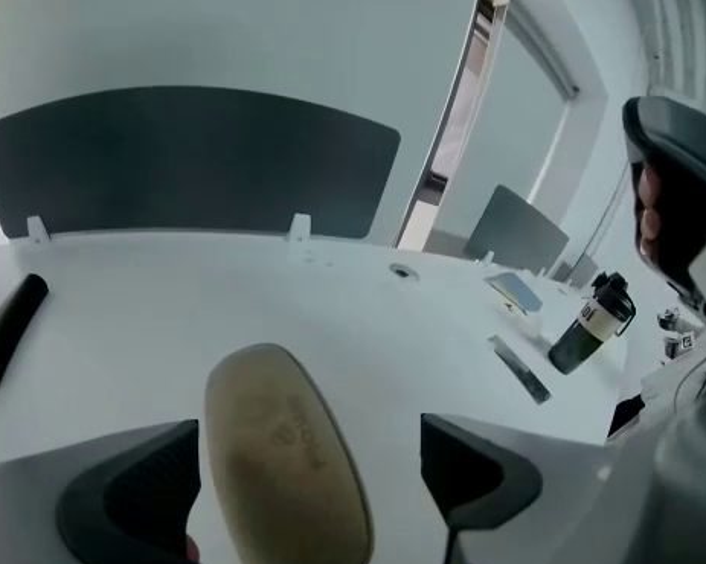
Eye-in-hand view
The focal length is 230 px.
<question>Determine whether pixel [163, 142] is positioned farther from the camera than pixel [116, 372].</question>
<answer>Yes</answer>
<question>Compute the depth of pixel [195, 165] in camera coordinates.</question>
<answer>30.7 centimeters.</answer>
<question>please estimate depth for pixel [420, 293]</question>
<answer>Depth: 43.4 centimeters.</answer>
